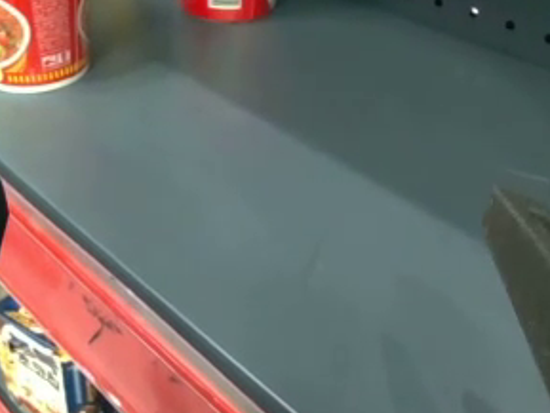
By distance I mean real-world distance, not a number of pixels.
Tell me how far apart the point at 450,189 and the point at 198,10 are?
0.741 feet

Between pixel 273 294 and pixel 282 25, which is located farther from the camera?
pixel 282 25

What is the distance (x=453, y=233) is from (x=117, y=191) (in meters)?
0.156

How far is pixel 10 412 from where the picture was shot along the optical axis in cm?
63.5

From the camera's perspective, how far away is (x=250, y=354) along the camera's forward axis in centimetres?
23.1

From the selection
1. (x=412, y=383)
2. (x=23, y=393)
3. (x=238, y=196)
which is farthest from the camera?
(x=23, y=393)

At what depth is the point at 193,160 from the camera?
1.029 ft

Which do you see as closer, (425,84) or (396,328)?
(396,328)

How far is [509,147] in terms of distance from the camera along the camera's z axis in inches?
13.39

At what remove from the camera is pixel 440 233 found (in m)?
0.288

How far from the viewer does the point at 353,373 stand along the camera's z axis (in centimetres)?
22.9

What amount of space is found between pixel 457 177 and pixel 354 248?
7.6 centimetres

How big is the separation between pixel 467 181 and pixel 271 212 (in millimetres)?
100

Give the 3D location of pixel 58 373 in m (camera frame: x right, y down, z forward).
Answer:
(-0.198, 0.153, 0.545)

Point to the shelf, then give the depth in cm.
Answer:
[322, 240], 27.8 cm

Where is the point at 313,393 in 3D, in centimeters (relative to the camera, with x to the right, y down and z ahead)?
(1.3, 6.6, 22.1)

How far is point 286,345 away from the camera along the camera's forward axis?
0.235 metres

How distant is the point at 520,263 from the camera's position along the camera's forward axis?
11.4cm
